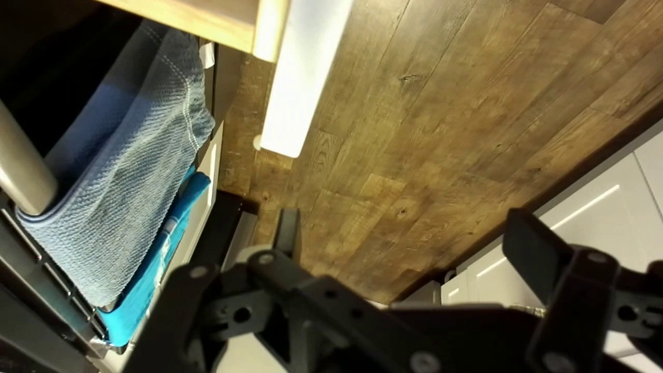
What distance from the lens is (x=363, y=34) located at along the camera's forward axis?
3.555ft

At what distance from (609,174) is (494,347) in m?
1.549

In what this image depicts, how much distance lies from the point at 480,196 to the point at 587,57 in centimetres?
67.8

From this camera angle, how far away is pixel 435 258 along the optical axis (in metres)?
2.046

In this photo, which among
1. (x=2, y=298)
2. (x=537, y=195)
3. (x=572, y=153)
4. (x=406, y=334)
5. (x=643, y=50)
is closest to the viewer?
(x=406, y=334)

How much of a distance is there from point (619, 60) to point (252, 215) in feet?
4.948

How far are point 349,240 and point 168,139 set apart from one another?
167.3cm

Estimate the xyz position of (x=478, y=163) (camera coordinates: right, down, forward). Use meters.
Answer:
(0.546, -0.089, 1.425)

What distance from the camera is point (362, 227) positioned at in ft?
6.259

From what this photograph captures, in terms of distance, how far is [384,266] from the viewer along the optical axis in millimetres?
2194

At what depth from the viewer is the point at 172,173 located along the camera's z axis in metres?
0.463

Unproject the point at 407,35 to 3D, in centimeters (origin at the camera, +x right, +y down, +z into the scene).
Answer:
(20.9, -42.5, 106.4)

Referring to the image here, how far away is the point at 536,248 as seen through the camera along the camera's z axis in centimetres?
13.6

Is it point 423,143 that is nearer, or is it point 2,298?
point 2,298

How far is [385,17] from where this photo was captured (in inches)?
40.77

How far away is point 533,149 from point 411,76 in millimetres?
532

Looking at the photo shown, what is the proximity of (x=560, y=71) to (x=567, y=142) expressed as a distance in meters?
0.309

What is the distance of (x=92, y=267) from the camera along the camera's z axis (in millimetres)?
361

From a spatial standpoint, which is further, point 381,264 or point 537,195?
point 381,264

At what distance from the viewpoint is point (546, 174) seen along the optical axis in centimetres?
141.8

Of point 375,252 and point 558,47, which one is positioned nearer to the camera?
point 558,47

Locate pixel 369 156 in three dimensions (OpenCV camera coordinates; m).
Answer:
(0.139, -0.120, 1.478)

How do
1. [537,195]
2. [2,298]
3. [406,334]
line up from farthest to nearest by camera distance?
[537,195], [2,298], [406,334]
